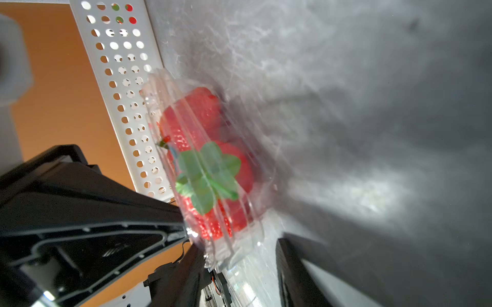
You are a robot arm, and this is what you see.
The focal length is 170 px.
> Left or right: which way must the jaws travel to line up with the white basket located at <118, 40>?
left
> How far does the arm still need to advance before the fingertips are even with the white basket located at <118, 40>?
196 millimeters
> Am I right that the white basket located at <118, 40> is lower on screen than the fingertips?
no
